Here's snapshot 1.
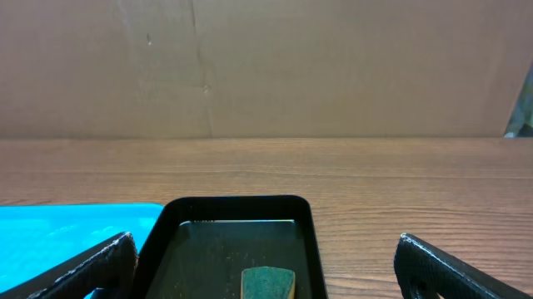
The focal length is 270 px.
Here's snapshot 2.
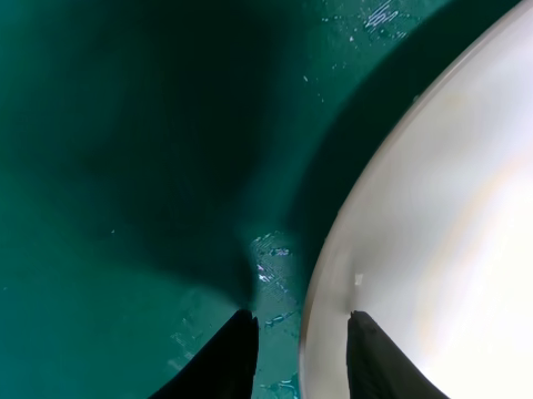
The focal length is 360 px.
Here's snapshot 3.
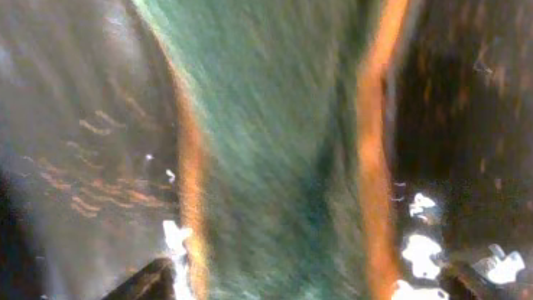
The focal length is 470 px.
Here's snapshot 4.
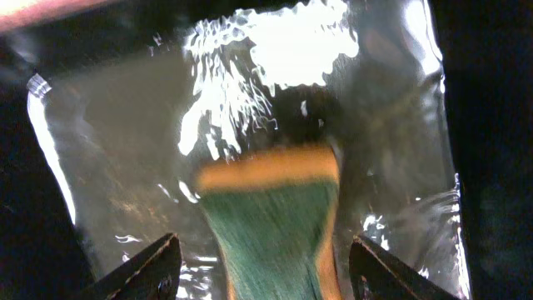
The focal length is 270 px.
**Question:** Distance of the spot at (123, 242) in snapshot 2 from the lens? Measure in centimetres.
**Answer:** 9.5 centimeters

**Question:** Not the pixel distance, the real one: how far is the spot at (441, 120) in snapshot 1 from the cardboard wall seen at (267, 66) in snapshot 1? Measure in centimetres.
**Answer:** 40.3 centimeters

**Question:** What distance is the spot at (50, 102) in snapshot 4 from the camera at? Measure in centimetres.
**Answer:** 11.9 centimeters

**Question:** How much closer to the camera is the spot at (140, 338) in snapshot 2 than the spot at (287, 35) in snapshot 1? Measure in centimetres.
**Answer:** 42.4 centimeters

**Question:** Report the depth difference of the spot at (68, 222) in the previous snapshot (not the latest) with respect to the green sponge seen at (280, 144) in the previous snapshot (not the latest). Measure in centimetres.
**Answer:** 2.1 centimeters

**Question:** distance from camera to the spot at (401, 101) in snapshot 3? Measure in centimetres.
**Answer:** 9.6 centimeters

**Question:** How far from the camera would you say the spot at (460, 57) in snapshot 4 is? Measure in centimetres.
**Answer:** 9.7 centimeters

